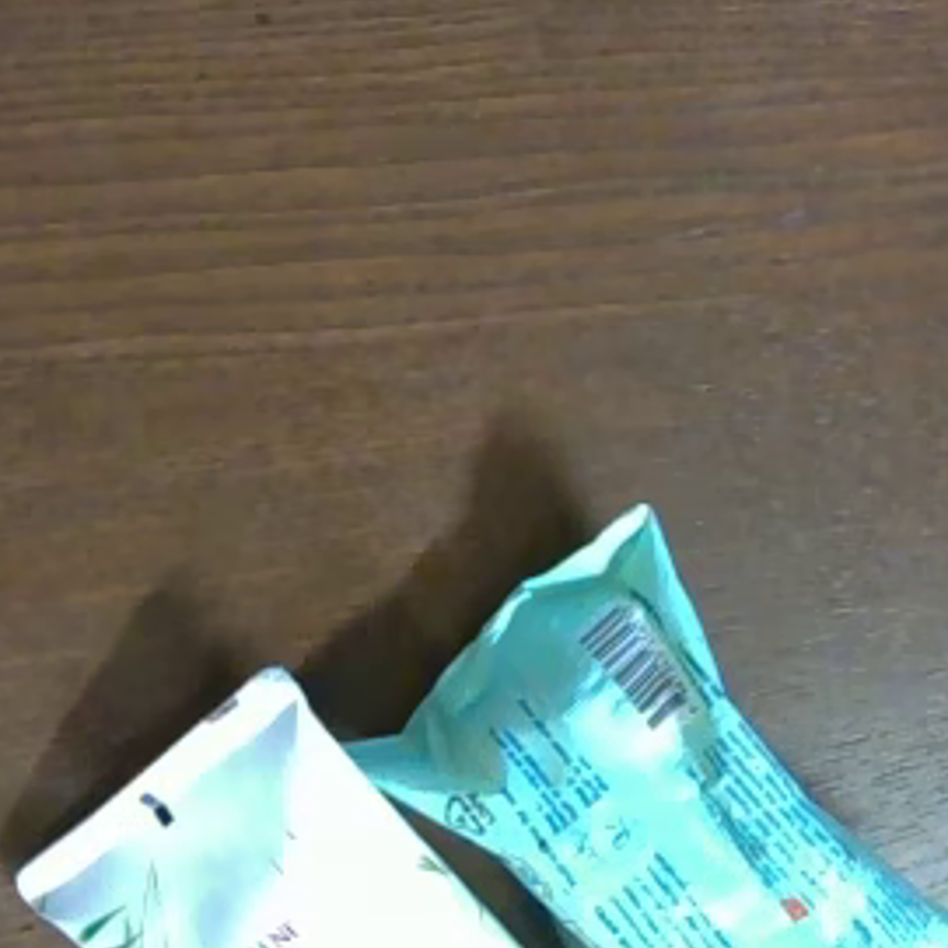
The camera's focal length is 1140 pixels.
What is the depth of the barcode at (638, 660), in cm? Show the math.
Physical size ≈ 2.4 cm
Opposite edges: (603, 617), (680, 712)
Size in the image = sqrt((680 - 603)^2 + (712 - 617)^2) = 122 px
Distance = focal length * physical size / size in the image = 1140 * 2.4 / 122 = 22.4 cm
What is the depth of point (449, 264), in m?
0.23
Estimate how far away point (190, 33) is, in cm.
21.7
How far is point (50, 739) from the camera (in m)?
0.23
